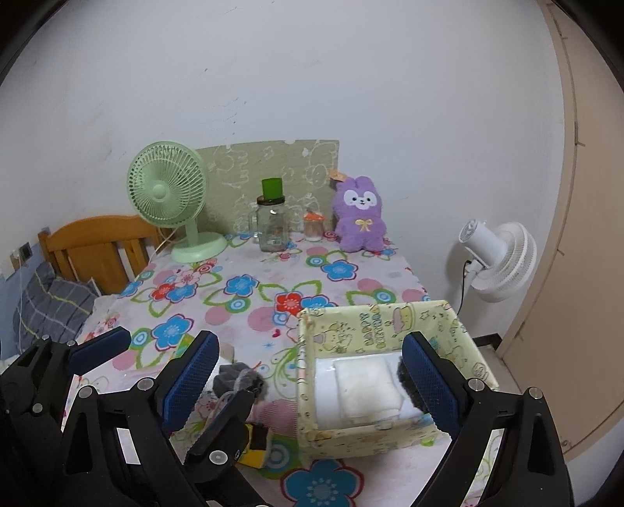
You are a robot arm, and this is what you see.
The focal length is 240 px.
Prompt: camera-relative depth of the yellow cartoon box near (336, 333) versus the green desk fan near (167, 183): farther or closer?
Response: Closer.

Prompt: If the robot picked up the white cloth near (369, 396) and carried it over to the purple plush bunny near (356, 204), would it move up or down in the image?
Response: Up.

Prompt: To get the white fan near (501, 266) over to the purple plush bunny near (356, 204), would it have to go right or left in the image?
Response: Left.

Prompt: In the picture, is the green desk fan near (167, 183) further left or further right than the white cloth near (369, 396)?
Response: Left.

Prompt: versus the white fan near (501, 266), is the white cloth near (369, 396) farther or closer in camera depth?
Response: Closer.

